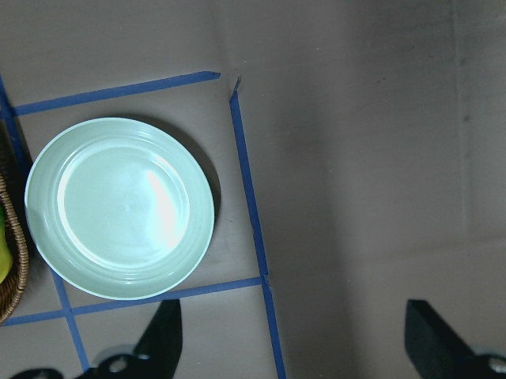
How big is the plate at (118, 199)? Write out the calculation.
Real size ≈ 19.5 cm
Opposite edges: (26, 208), (213, 208)
Apparent size = 213 − 26 = 187 px
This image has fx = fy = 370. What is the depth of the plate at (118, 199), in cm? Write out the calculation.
Distance = focal length × real size ÷ apparent size = 370 × 19.5 ÷ 187 = 38.6 cm
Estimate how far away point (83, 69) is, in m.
0.378
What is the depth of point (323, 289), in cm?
44.4
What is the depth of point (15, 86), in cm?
38.1
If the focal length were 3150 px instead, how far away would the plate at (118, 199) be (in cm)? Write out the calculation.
Distance = focal length × real size ÷ apparent size = 3150 × 19.5 ÷ 187 = 328.5 cm
